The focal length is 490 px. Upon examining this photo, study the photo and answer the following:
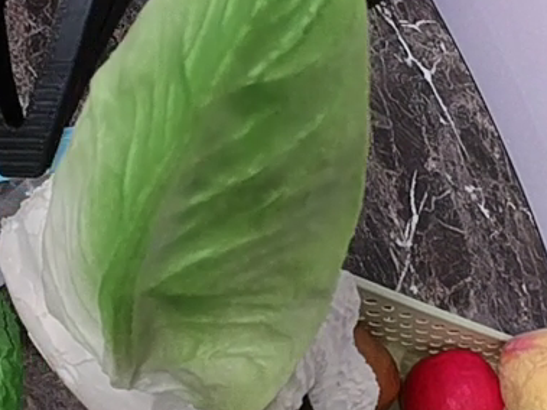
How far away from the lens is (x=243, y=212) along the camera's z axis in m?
0.071

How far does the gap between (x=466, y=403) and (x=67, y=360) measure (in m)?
0.284

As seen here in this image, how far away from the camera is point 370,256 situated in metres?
0.395

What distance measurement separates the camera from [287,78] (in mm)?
60

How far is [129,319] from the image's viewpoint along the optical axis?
0.252ft

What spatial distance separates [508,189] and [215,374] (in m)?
0.515

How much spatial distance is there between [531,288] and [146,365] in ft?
1.655

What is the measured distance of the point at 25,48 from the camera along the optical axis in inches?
12.31

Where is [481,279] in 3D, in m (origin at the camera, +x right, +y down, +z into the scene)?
(0.201, 0.075, 0.448)

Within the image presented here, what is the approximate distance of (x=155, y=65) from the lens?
62 mm

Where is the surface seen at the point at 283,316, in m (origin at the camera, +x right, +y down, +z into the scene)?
(0.002, 0.019, 0.081)

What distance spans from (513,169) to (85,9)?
22.43 inches

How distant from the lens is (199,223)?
0.071m

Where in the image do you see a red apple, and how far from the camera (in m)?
[451,396], 0.306 m

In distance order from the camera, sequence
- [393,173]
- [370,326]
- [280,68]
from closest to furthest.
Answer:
[280,68] < [370,326] < [393,173]

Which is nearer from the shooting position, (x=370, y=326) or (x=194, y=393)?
(x=194, y=393)

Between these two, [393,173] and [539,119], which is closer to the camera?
[393,173]

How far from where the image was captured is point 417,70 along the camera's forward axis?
1.667 ft
